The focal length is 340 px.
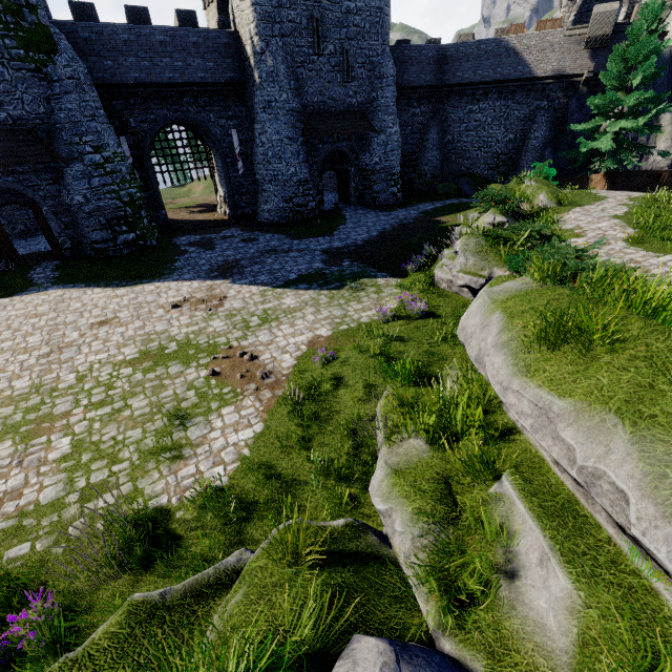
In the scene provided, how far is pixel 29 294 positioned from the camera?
49.8ft

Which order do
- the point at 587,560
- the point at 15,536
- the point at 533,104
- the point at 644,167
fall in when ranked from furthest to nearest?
the point at 533,104
the point at 644,167
the point at 15,536
the point at 587,560

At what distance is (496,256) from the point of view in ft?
33.3

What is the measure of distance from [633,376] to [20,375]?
45.4 ft

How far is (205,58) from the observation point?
68.4ft

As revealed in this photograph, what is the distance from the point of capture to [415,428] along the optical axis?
596 cm

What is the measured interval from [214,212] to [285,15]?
14745mm

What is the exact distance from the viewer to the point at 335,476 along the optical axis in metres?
6.47

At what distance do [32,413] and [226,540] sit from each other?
6.65 metres

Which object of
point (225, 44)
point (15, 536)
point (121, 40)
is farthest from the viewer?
point (225, 44)

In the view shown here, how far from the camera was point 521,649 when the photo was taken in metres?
3.09

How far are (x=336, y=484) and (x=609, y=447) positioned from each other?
14.1ft

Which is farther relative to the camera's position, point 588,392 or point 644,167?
point 644,167

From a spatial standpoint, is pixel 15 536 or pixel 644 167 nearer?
pixel 15 536

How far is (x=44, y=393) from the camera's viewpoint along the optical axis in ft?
30.0

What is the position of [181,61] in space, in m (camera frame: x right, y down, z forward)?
(-9.37, -16.61, 20.33)

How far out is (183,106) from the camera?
21.6 metres

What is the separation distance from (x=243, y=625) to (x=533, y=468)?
394cm

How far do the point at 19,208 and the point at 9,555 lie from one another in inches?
1071

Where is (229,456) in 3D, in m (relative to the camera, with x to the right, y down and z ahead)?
(-2.26, 2.55, 7.12)

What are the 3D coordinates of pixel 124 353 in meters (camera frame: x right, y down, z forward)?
(-6.64, 0.54, 10.55)

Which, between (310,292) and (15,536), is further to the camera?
(310,292)

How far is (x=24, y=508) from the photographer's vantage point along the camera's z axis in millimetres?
6336
